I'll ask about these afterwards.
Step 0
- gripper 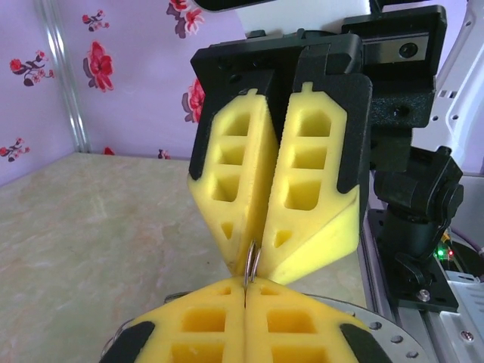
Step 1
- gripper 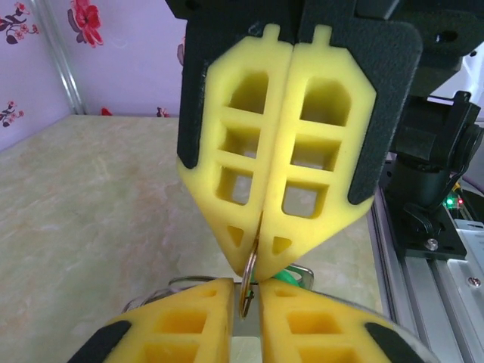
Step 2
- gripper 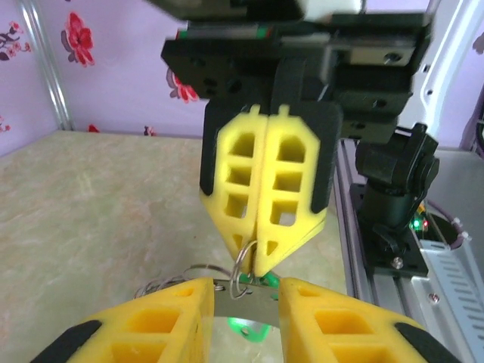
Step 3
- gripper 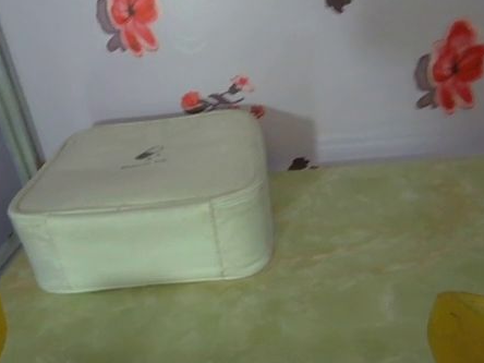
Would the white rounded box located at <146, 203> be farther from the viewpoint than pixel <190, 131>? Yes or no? No
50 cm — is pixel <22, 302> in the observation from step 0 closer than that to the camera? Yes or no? Yes
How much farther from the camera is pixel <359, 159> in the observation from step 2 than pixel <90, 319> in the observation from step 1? 8.6 cm
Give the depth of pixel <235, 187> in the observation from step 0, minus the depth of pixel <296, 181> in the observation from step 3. -46.4 cm
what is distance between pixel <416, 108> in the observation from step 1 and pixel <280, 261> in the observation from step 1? 29.8 cm
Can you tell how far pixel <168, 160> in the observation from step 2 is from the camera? 62.2 cm
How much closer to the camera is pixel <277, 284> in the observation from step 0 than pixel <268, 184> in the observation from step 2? 2.6 cm
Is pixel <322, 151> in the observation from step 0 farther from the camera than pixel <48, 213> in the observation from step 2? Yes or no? No
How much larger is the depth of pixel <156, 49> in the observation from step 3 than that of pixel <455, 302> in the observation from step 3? 47.1 cm
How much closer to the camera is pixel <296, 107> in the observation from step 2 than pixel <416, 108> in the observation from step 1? 19.9 cm
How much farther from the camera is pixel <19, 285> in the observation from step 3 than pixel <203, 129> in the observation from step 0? 33.1 cm
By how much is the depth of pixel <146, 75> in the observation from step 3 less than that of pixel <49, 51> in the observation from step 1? 14.6 cm
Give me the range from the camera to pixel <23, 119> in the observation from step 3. 60.9 cm
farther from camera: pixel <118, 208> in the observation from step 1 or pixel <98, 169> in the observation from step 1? Pixel <98, 169> in the observation from step 1
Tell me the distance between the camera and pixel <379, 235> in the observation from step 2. 37.9 cm
